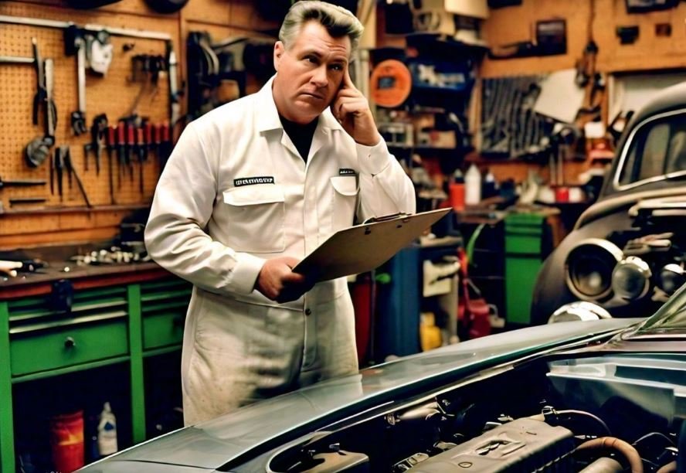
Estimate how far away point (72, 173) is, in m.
3.936
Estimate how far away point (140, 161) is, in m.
4.199
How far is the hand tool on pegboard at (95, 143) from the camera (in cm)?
403.9
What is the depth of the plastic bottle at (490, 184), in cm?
674.6
